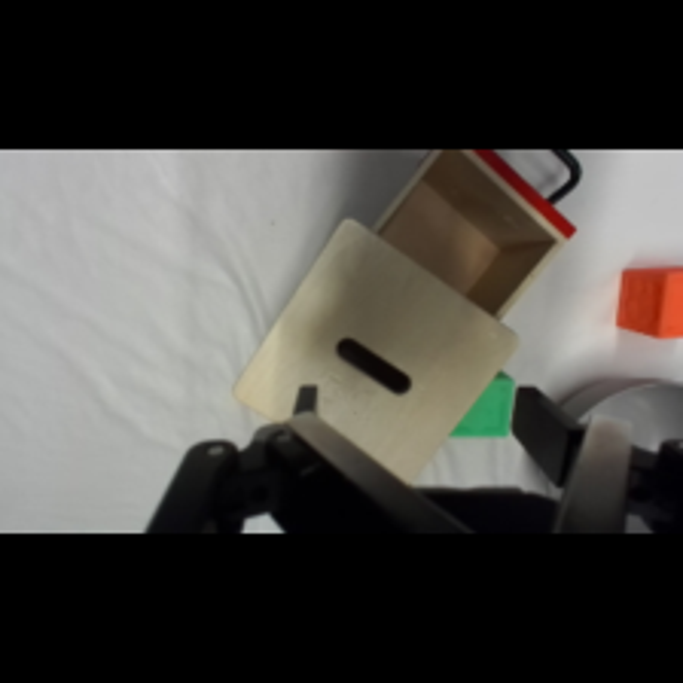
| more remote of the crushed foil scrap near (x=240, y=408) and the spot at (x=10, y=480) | can't see any crushed foil scrap |
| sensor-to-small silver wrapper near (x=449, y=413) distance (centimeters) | can't see any small silver wrapper |
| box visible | yes |
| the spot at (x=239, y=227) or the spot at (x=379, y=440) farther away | spot at (x=239, y=227) |
